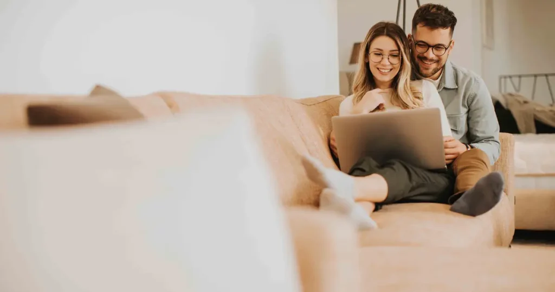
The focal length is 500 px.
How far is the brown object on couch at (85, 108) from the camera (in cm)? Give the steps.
Endpoints: (27, 122), (141, 112)
Real span: about 17.3 cm
Span in pixels = sqrt((141 - 27)^2 + (122 - 112)^2) = 114 px
Depth = focal length * real span / span in pixels = 500 * 17.3 / 114 = 75.9 cm
